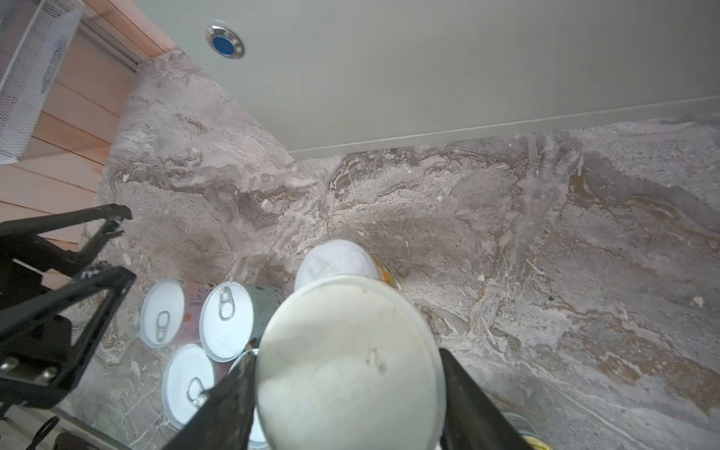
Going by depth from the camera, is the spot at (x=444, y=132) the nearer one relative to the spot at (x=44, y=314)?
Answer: no
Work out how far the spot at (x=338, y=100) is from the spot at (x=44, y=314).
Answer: 0.254 m
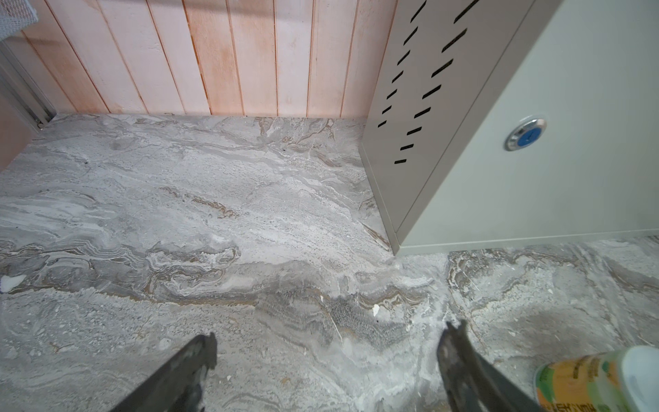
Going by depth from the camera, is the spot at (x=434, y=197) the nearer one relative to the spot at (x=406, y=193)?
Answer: yes
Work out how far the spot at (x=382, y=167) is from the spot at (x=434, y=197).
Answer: 0.122 m
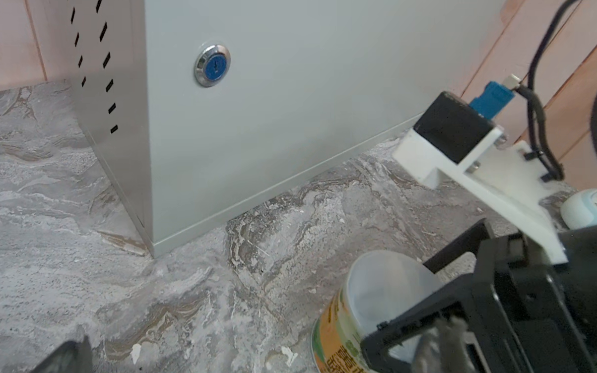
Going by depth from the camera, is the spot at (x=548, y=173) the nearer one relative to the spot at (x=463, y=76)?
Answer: yes
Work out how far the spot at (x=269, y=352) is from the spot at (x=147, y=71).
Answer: 0.218 m
